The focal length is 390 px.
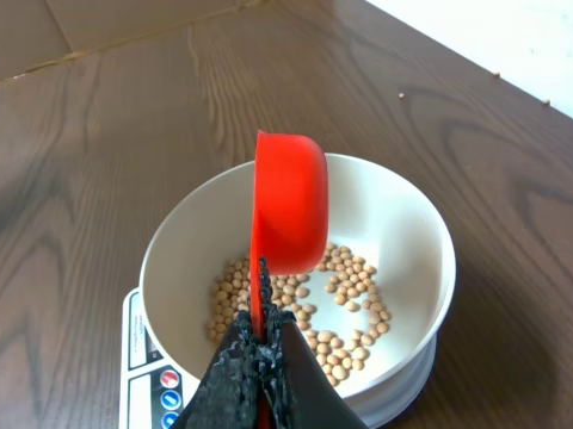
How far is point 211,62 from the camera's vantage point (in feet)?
2.174

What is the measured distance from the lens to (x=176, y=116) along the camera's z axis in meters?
0.548

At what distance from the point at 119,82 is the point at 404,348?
662 millimetres

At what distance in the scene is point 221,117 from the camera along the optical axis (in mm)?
525

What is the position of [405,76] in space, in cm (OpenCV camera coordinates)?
(15.6, -18.3, 52.6)

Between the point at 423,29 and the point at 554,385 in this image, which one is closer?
the point at 554,385

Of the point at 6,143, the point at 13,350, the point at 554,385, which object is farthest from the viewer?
the point at 6,143

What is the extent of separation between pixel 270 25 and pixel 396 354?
690 millimetres

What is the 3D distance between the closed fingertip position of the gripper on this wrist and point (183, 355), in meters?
0.112

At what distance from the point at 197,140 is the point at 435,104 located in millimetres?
292

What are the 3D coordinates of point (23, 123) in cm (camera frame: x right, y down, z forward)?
(-45.2, -15.7, 62.1)

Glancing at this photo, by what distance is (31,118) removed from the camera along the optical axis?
63.1 centimetres

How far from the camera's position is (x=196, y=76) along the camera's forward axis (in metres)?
0.634

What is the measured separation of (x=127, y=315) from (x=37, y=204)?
0.822ft

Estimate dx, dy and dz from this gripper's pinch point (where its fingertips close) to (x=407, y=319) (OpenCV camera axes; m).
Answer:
(0.077, 0.026, 0.133)

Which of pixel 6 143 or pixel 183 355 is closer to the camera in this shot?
pixel 183 355

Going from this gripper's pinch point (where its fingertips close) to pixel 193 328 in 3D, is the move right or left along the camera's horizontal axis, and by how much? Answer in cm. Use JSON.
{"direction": "left", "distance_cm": 4.8}

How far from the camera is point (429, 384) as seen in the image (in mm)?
253

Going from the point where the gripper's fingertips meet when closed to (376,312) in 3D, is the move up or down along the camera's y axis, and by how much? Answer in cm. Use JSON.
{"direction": "down", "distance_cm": 2.6}

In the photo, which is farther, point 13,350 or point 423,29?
point 423,29

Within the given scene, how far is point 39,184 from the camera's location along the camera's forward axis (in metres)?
0.481

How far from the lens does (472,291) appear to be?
0.967 ft

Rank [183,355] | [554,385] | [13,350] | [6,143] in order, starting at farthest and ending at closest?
[6,143] → [13,350] → [554,385] → [183,355]

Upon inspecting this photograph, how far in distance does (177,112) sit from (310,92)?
0.642ft

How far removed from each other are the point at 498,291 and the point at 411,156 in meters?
0.167

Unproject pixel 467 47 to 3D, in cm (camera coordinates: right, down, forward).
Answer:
(23.9, -22.3, 53.4)

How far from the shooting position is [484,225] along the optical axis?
336 millimetres
